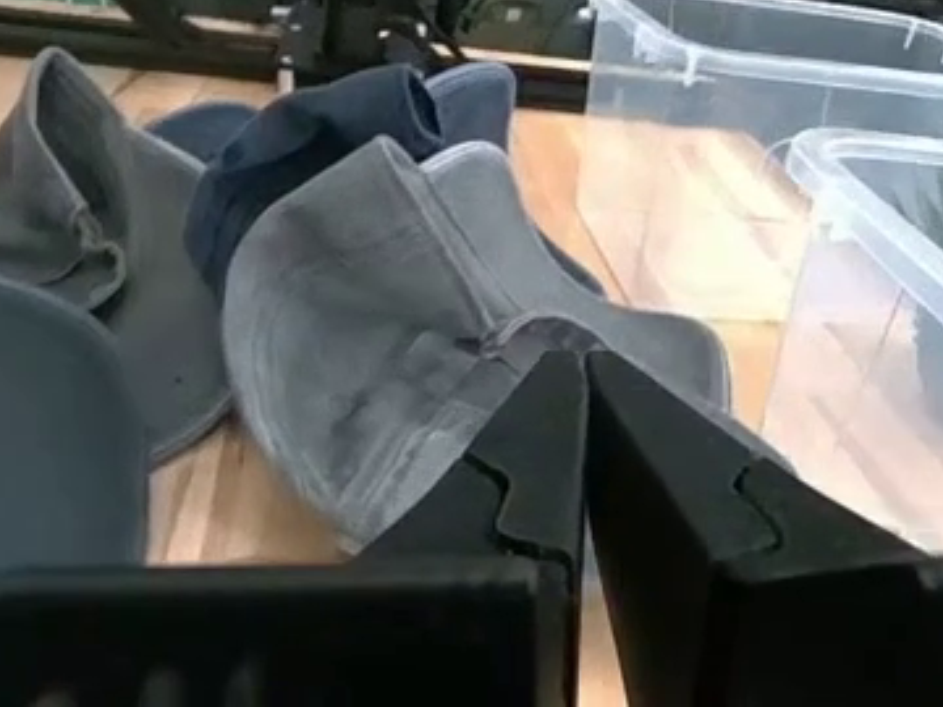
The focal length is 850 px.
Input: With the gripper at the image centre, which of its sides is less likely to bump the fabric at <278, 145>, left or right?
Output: right
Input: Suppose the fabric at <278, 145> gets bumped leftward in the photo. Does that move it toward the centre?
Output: no
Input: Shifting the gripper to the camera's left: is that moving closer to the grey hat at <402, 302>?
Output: yes
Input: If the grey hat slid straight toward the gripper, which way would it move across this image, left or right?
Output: right
